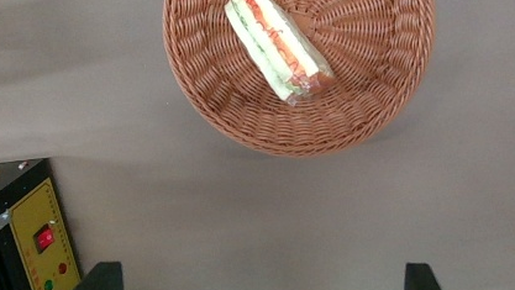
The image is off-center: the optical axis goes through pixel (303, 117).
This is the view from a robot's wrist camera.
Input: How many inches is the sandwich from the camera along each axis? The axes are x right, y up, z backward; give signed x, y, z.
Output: -1.0, 2.9, -18.8
